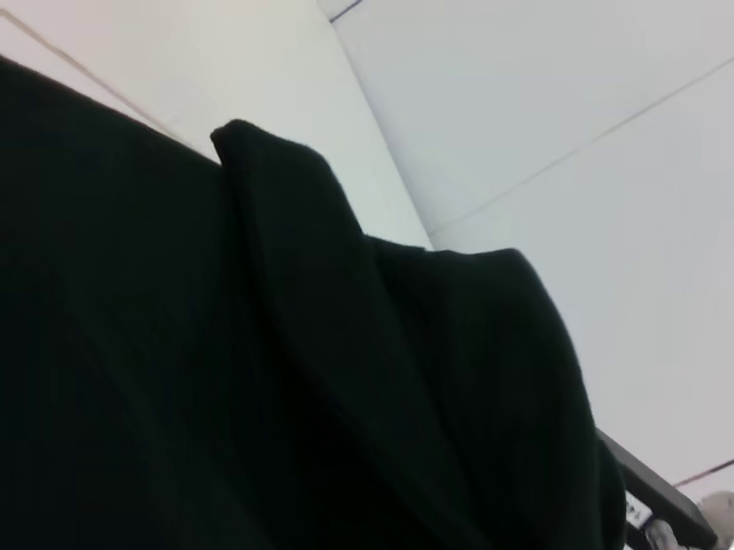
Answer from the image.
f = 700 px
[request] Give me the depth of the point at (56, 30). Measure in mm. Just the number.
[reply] 308
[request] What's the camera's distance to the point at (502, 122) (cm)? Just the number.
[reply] 85.7
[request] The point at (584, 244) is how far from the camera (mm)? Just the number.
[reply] 775
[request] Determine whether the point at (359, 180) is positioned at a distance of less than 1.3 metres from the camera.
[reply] yep
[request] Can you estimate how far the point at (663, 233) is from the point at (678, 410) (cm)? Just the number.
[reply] 18.4
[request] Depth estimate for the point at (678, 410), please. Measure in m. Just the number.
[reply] 0.687
